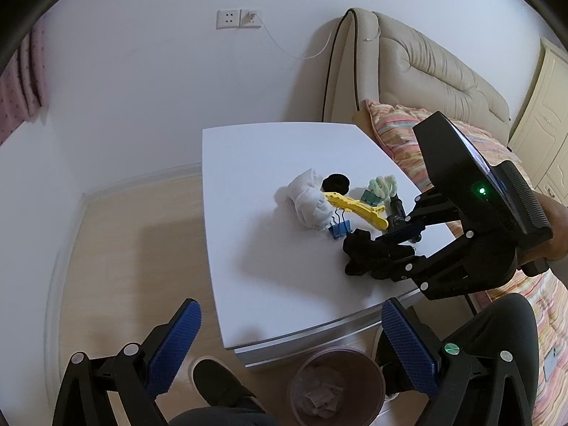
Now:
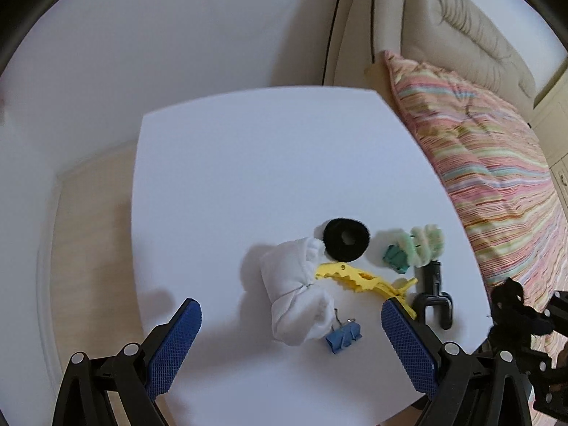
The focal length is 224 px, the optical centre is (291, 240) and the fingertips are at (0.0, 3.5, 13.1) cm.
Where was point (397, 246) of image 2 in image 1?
[369, 189]
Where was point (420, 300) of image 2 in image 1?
[391, 218]
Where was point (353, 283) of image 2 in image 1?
[342, 201]
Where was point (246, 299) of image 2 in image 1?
[277, 208]
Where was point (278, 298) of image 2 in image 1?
[297, 195]
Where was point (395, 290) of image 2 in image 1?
[370, 208]
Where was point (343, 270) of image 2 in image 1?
[335, 195]
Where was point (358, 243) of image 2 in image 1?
[343, 186]
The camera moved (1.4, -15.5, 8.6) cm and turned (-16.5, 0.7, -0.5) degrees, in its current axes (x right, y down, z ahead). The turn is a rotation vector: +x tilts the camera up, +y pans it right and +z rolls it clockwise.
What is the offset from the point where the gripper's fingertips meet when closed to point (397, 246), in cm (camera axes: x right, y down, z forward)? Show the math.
Same point in image 1: (369, 189)
Lens distortion: small
With the camera's turn undone = (369, 189) rotated by (16.5, -0.7, 0.5) degrees = (376, 115)
Parallax in y = 115 - 246 = -131 px
Pixels from centre = 115 - 240 = -125 px
Depth = (focal length * move down - pixels from centre * move ahead) / parallax = (224 * (-15.5) - (-125) * 8.6) / (-131) = (-3472 - (-1075)) / (-131) = -2397 / (-131) = 18.3 cm
Right of the camera ≈ 9.4 cm
Down from the camera ≈ 0.5 cm
Offset = (right, down, depth) - fingertips = (9.4, 0.5, 18.3) - (0.0, 3.5, 13.1) = (9.4, -3.0, 5.2) cm
Would the fingertips close on that exact spot? no
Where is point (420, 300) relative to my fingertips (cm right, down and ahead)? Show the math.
Same point in image 1: (391, 218)
Lens distortion: too large to triangulate
Depth by eye ≈ 16.4 cm
Right of the camera ≈ 11.0 cm
Down from the camera ≈ 5.1 cm
Offset = (right, down, depth) - fingertips = (11.0, 5.1, 16.4) - (0.0, 3.5, 13.1) = (11.0, 1.6, 3.3) cm
Would the fingertips close on that exact spot? no
